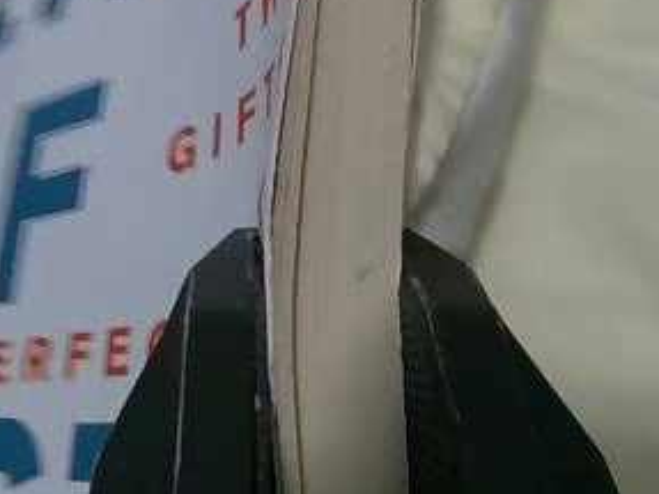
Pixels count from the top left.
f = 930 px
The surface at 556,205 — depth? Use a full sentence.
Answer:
The surface at 556,205 is at a depth of 0.164 m.
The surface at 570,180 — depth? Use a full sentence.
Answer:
The surface at 570,180 is at a depth of 0.166 m.
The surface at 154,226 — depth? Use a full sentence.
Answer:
The surface at 154,226 is at a depth of 0.131 m.
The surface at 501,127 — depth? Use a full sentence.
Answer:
The surface at 501,127 is at a depth of 0.172 m.
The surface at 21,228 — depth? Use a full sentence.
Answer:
The surface at 21,228 is at a depth of 0.151 m.
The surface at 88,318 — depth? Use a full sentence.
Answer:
The surface at 88,318 is at a depth of 0.135 m.
